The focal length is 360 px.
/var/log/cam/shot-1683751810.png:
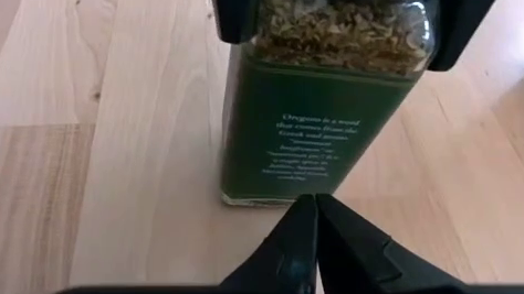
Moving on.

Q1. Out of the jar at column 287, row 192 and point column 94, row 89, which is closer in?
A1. the jar at column 287, row 192

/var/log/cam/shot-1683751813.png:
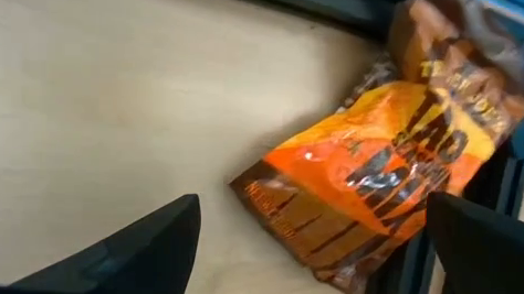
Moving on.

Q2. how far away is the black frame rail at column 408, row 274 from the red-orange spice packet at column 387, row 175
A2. 2.6 inches

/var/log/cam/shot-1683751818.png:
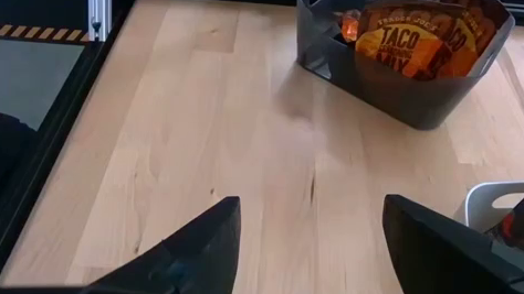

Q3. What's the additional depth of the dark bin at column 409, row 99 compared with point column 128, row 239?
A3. 2.3 inches

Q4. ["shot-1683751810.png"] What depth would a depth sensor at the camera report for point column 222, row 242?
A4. 5.2 inches

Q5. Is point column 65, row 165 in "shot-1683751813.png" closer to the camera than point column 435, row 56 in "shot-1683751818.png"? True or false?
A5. true

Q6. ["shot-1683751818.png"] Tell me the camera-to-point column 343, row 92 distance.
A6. 15.9 inches

